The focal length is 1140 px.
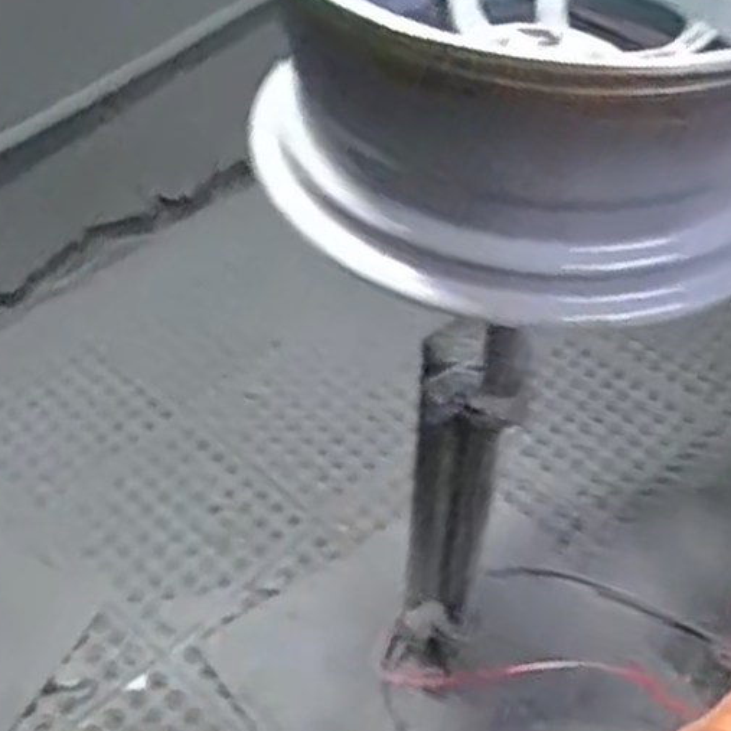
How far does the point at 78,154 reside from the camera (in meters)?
2.053

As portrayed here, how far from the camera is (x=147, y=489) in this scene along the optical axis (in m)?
1.775

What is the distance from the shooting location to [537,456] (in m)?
1.765

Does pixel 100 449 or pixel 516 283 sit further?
pixel 100 449

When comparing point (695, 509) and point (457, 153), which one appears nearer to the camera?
point (457, 153)

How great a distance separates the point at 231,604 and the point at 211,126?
2.948 ft

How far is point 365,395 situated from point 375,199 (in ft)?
3.691

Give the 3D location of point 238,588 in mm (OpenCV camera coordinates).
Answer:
(-183, 321, 1663)

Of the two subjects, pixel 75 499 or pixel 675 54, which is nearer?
pixel 675 54

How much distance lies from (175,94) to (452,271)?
140.7 centimetres

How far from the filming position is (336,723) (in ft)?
4.941

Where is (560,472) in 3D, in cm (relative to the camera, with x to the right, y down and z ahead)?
(30.0, 16.3, 175.5)

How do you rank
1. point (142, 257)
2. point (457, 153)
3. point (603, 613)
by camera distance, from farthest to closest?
point (142, 257)
point (603, 613)
point (457, 153)

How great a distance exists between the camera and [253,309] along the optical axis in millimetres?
2250

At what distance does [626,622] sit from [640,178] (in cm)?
105.3

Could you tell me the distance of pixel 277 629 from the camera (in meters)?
1.635

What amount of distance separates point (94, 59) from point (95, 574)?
89.5 centimetres

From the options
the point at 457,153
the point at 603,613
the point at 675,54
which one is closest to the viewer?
the point at 457,153

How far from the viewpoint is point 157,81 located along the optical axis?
78.18 inches

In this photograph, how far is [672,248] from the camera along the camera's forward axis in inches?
28.95

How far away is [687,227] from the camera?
725 millimetres

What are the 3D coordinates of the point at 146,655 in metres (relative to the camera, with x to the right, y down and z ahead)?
(-0.302, 0.397, 1.589)

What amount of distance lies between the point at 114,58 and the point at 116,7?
0.096 meters
